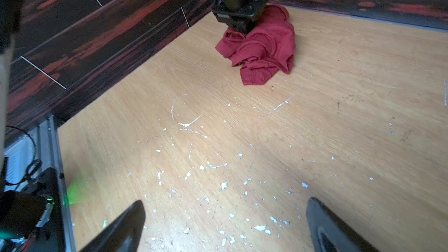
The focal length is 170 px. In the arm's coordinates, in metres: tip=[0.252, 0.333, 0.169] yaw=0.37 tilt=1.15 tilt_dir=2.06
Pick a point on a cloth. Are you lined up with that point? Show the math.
Cloth: pixel (262, 50)
Going straight down, the gripper lands at: (252, 231)
Offset right in the picture ≈ 0.062 m
Offset up in the picture ≈ 0.292 m
Picture right, in the arm's axes = (cos(yaw), sin(yaw)) = (cos(0.37), sin(0.37)) = (0.932, 0.362)
Picture up, in the arm's axes = (-sin(yaw), cos(yaw)) = (-0.362, 0.932)
Move = offset right * picture right + offset up * picture up = 0.062 * (0.932, 0.362) + 0.292 * (-0.362, 0.932) = (-0.048, 0.295) m
Goal = tip + move = (0.252, 0.333) + (-0.048, 0.295) = (0.204, 0.628) m
Distance to move = sqrt((-0.048)^2 + 0.295^2) = 0.299 m
Lined up (within 0.02 m)? 0.299 >= 0.02, so no
